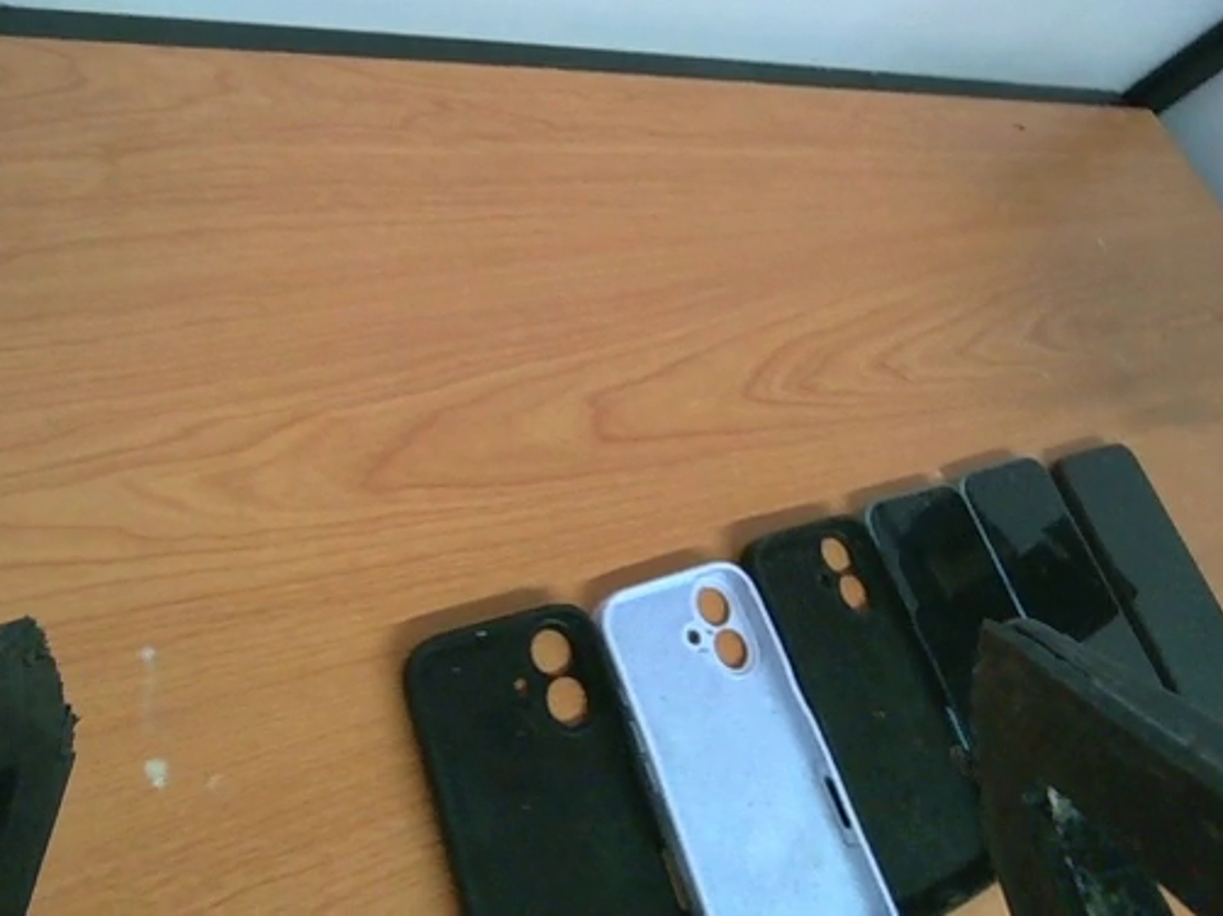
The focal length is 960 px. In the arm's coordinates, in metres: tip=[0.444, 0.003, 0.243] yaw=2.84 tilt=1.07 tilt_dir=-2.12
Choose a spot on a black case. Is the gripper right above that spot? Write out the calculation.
Black case: at (863, 673)
Where the gripper would land: (189, 865)
Offset right in the picture ≈ 0.260 m
Offset up in the picture ≈ 0.079 m
Picture right, in the arm's axes = (cos(yaw), sin(yaw)) = (cos(2.84), sin(2.84)) = (-0.955, 0.297)
Picture up, in the arm's axes = (-sin(yaw), cos(yaw)) = (-0.297, -0.955)
Move = offset right × picture right + offset up × picture up = 0.260 × (-0.955, 0.297) + 0.079 × (-0.297, -0.955) = (-0.272, 0.002) m
New position = tip + move = (0.444, 0.003) + (-0.272, 0.002) = (0.172, 0.005) m
Distance to move = √((-0.272)² + 0.002²) = 0.272 m
Lined up (within 0.02 m)? 0.272 ≥ 0.02, so no
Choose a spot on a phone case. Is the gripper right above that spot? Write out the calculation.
Phone case: at (744, 780)
Where the gripper would land: (189, 865)
Offset right in the picture ≈ 0.195 m
Offset up in the picture ≈ 0.034 m
Picture right, in the arm's axes = (cos(yaw), sin(yaw)) = (cos(2.84), sin(2.84)) = (-0.955, 0.297)
Picture up, in the arm's axes = (-sin(yaw), cos(yaw)) = (-0.297, -0.955)
Move = offset right × picture right + offset up × picture up = 0.195 × (-0.955, 0.297) + 0.034 × (-0.297, -0.955) = (-0.196, 0.025) m
New position = tip + move = (0.444, 0.003) + (-0.196, 0.025) = (0.248, 0.028) m
Distance to move = √((-0.196)² + 0.025²) = 0.198 m
Lined up (within 0.02 m)? 0.198 ≥ 0.02, so no
